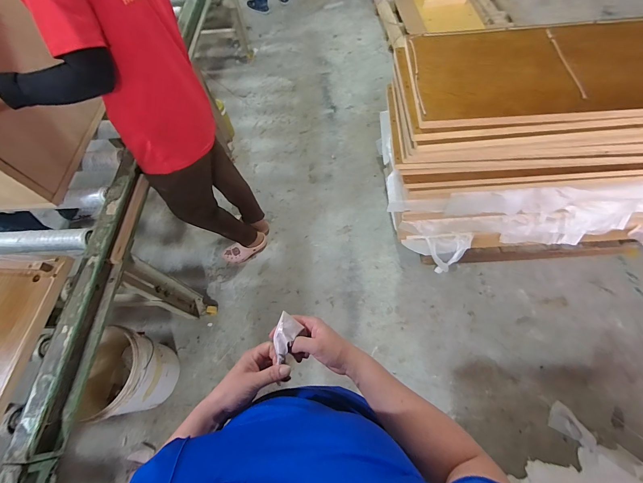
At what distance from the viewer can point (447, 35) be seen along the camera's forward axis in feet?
3.183

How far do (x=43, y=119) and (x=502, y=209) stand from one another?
1.543 m

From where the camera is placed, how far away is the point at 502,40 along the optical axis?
93.3 centimetres

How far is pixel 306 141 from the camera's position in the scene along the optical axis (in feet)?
6.428

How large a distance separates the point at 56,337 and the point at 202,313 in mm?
683

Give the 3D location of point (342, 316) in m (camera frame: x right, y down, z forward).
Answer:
(0.102, 0.360, 1.424)

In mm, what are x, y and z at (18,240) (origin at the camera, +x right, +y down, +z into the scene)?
(-828, -2, 810)

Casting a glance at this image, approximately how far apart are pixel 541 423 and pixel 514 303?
0.490 metres

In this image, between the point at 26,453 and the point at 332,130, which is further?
the point at 332,130

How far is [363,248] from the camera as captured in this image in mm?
1597

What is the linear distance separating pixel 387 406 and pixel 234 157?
1813 millimetres

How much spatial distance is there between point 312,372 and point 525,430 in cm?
87.3

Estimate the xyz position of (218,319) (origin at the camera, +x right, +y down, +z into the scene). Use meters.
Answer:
(-0.495, 0.373, 1.417)

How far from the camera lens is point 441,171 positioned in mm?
981

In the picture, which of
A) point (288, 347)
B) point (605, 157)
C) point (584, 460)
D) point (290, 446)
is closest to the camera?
point (290, 446)

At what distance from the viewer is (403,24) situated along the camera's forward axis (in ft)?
7.574

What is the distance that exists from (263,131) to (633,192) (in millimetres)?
1891

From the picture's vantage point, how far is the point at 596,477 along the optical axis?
31.35 inches

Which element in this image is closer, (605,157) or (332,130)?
(605,157)

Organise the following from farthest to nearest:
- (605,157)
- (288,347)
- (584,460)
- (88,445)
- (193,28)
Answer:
(193,28) > (88,445) > (605,157) > (584,460) > (288,347)

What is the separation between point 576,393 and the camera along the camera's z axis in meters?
1.238

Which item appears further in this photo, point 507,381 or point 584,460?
point 507,381

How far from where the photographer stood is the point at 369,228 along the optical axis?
5.420ft
